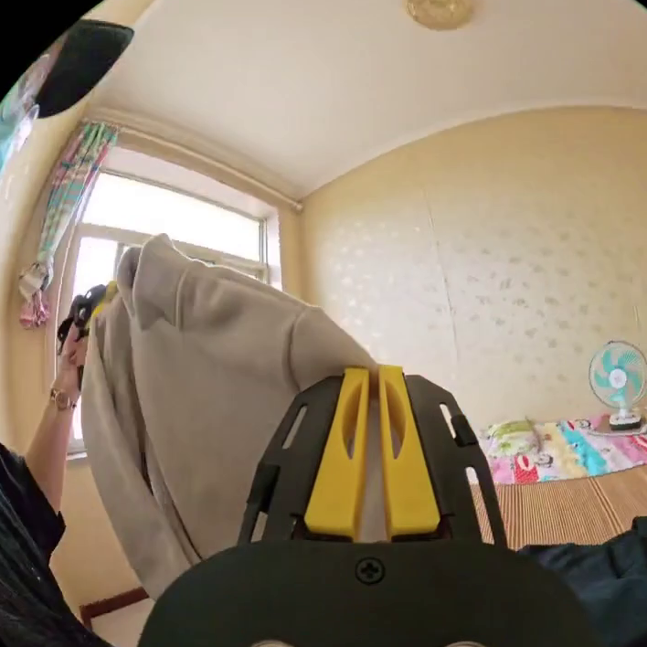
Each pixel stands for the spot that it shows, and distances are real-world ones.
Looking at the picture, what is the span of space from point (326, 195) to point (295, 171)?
1.636 feet

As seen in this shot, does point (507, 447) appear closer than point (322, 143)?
Yes

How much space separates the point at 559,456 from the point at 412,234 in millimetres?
2165

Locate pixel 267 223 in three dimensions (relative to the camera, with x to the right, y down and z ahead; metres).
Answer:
(-0.749, -1.301, 3.259)

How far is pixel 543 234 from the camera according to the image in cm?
152.6

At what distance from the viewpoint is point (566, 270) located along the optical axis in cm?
139.3

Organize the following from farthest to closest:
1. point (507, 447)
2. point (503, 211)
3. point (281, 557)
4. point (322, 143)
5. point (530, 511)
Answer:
point (322, 143), point (503, 211), point (507, 447), point (530, 511), point (281, 557)

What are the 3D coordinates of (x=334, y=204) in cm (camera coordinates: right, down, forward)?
(9.7, -144.8, 299.8)

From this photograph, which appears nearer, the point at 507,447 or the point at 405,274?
the point at 507,447

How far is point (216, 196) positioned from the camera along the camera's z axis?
2.868 metres

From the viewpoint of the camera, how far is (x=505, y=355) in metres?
1.661

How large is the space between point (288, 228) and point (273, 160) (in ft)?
2.857

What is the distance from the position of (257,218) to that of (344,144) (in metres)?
1.421

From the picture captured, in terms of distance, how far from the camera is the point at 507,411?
5.199 feet

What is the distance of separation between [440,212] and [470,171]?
0.520 m

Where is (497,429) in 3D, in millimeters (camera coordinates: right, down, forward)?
(1241, 733, 1440)

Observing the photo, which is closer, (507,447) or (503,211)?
(507,447)

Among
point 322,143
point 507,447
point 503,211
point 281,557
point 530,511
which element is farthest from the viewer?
point 322,143

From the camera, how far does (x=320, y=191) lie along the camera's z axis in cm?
320.2

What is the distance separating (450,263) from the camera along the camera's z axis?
204.0 centimetres

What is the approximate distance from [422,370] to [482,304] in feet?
2.527

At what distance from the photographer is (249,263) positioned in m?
2.962

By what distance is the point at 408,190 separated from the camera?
2361 mm
